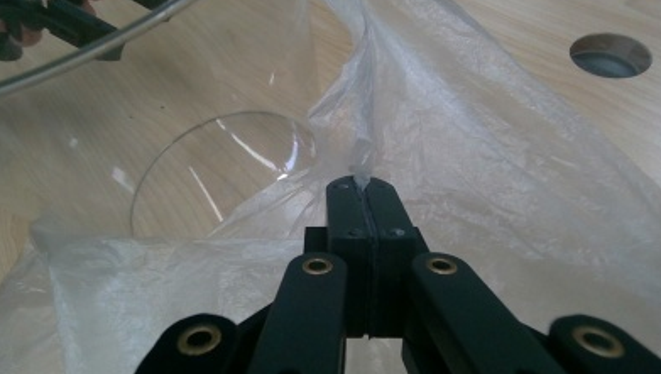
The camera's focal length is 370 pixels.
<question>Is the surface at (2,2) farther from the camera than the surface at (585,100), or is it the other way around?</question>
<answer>the surface at (585,100)</answer>
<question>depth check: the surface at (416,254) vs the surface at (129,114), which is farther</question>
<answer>the surface at (129,114)</answer>
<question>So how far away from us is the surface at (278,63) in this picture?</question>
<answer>0.318 metres</answer>
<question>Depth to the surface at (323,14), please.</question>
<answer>0.343 metres</answer>
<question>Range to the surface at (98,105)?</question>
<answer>0.323 metres</answer>
